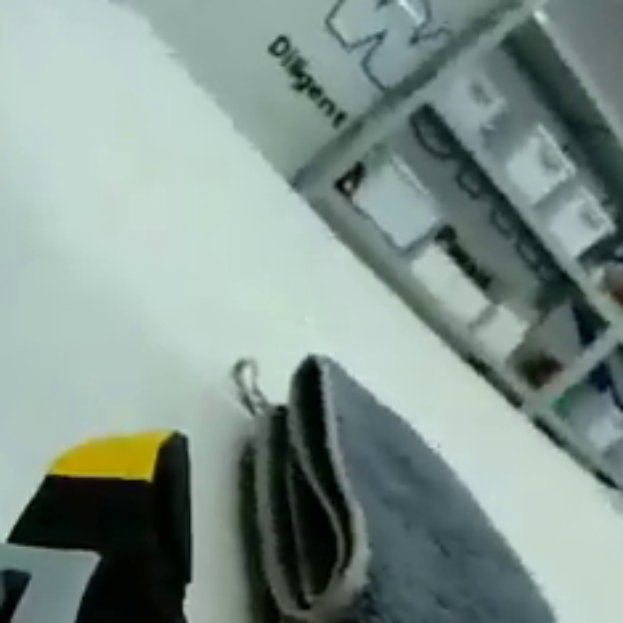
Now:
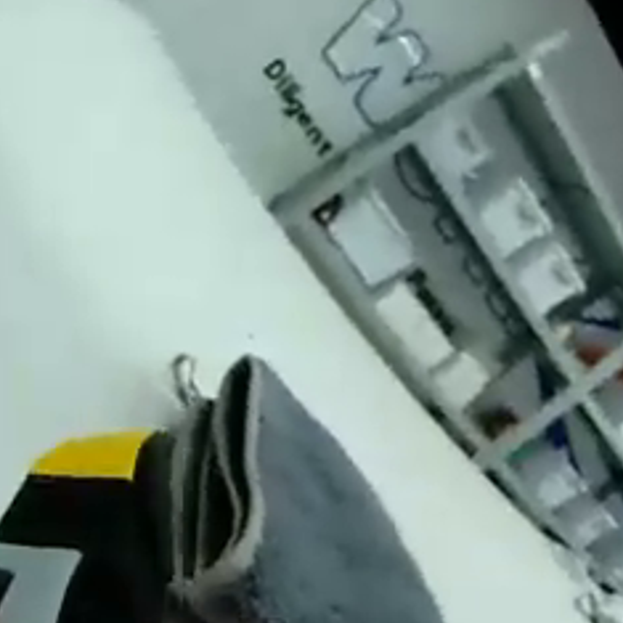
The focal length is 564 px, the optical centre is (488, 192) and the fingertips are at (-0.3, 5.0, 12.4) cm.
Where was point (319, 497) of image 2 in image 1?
[405, 489]
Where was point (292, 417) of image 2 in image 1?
[363, 408]
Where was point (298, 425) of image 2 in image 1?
[370, 416]
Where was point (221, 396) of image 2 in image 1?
[292, 400]
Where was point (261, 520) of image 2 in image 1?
[364, 534]
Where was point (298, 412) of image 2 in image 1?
[367, 402]
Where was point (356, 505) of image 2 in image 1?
[443, 492]
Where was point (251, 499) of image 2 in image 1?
[349, 511]
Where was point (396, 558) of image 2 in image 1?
[489, 541]
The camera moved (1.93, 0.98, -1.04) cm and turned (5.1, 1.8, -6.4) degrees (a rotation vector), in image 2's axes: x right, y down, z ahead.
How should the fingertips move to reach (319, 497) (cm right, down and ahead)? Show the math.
In image 1: (405, 489)
Lens distortion: too large to triangulate
Depth by eye ≈ 24.6 cm
Right of the camera ≈ -8.6 cm
Down from the camera ≈ 15.4 cm
Offset = (right, down, depth) - fingertips = (-8.6, 15.4, 24.6) - (-0.3, 5.0, 12.4) = (-8.3, 10.4, 12.2) cm
Would the fingertips close on that exact spot? no
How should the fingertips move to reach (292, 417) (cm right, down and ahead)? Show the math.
In image 1: (363, 408)
Lens distortion: too large to triangulate
Depth by eye ≈ 28.8 cm
Right of the camera ≈ -11.1 cm
Down from the camera ≈ 12.8 cm
Offset = (right, down, depth) - fingertips = (-11.1, 12.8, 28.8) - (-0.3, 5.0, 12.4) = (-10.8, 7.8, 16.4) cm
Would the fingertips close on that exact spot? no
